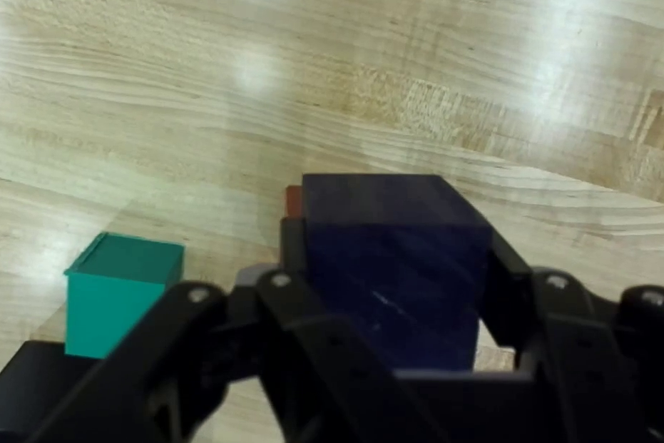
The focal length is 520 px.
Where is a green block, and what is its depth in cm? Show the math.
Position in the image: (125, 270)
Edge pixels: (66, 332), (154, 241)
Size in the image = √((154 - 66)² + (332 - 241)²) = 127 px
True size ≈ 5.9 cm
Depth = focal length × true size / size in the image = 520 × 5.9 / 127 = 24.2 cm
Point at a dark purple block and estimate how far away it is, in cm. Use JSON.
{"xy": [397, 239], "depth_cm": 13.7}
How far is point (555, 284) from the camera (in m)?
0.122
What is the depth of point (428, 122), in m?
0.260
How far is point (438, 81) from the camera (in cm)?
25.4
